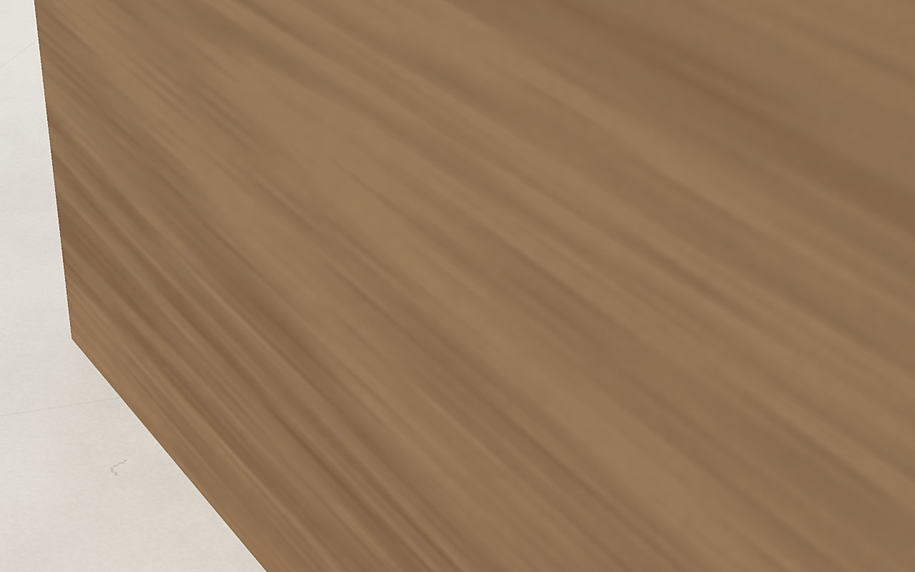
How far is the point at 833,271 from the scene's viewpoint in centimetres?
13.2

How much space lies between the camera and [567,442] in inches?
6.87

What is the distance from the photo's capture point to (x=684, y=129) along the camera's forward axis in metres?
0.143

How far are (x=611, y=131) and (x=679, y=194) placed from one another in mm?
11

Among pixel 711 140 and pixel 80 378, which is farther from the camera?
pixel 80 378

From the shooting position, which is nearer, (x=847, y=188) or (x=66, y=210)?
(x=847, y=188)

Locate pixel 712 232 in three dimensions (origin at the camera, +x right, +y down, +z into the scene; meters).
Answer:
(0.023, -0.005, 0.144)

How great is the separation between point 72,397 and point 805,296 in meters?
0.202

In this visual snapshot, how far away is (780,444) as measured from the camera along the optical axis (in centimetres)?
14.4

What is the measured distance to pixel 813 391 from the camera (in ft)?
0.453

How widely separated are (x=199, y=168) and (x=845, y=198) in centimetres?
13.5

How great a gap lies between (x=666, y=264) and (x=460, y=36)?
0.123 ft

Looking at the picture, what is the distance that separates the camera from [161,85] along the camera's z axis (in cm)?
24.6

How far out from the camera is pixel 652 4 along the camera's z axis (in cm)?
14.2

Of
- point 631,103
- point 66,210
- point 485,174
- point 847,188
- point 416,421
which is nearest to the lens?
point 847,188

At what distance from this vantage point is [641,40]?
145mm

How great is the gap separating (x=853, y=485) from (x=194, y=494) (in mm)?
168

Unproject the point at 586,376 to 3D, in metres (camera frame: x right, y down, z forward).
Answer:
(0.014, 0.010, 0.168)

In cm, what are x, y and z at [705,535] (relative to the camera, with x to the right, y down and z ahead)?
(2.5, 2.5, 15.7)

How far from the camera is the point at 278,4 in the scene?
0.672 feet

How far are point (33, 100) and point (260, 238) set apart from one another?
21.7cm

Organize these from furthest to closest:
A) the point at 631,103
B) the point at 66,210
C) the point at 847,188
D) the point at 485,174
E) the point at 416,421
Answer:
the point at 66,210
the point at 416,421
the point at 485,174
the point at 631,103
the point at 847,188
